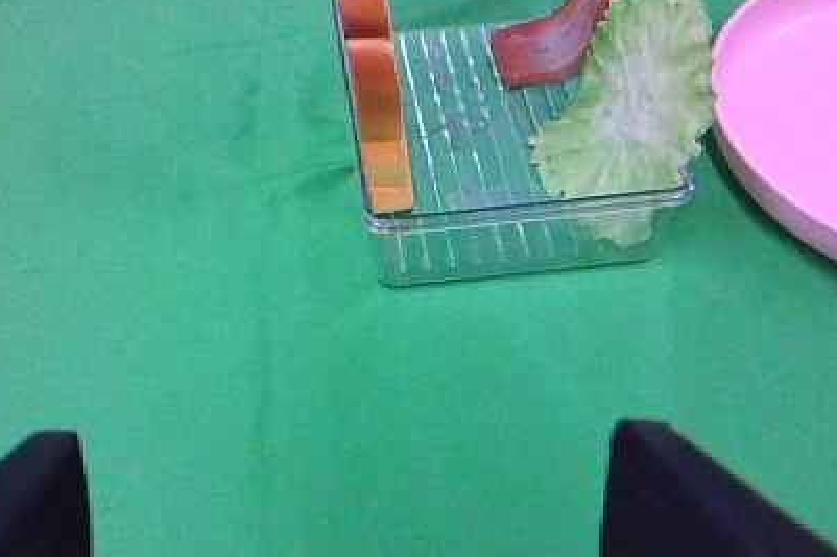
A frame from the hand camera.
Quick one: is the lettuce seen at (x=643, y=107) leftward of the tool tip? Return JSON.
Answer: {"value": false}
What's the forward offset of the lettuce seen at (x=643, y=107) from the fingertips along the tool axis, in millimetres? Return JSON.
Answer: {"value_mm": 332}
